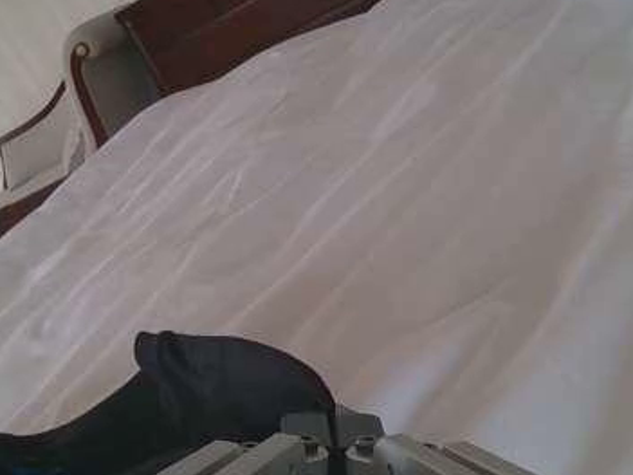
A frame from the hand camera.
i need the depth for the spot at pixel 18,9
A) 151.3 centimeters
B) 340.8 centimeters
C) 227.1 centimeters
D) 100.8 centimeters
B
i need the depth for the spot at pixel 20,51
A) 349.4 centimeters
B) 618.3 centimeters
A
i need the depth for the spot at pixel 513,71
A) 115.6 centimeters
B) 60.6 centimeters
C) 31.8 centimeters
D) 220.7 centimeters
B
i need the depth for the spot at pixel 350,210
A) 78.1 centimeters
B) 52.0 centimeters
B
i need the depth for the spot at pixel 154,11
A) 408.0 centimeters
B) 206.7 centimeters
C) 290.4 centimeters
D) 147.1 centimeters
C
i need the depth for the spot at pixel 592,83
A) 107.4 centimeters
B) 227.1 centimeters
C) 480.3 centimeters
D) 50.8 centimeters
D
